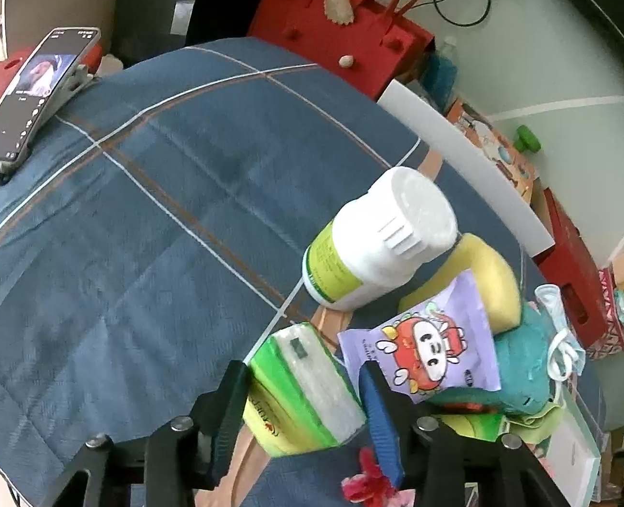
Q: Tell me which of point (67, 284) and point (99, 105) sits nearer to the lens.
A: Point (67, 284).
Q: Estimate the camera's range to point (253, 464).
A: 13.1 centimetres.
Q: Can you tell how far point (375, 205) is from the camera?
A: 13.9 centimetres.
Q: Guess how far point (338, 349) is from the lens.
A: 18.9 centimetres.
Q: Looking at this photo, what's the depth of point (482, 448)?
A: 5.8 centimetres.
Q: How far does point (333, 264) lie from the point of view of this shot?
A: 16.9 centimetres.
